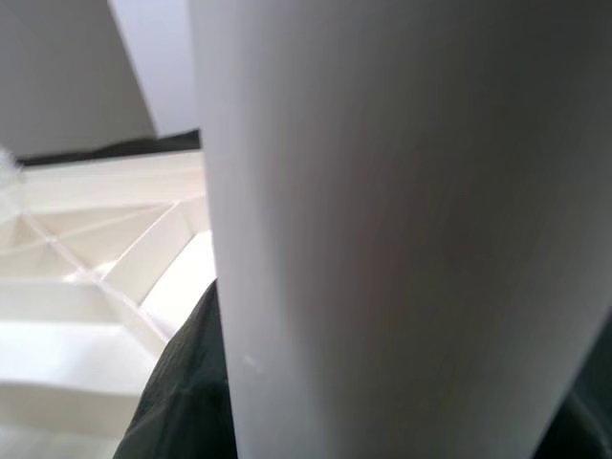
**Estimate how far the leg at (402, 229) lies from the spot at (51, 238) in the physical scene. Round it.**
34 cm

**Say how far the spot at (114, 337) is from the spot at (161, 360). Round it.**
16 cm

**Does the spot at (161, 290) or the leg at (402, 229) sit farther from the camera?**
The spot at (161, 290)

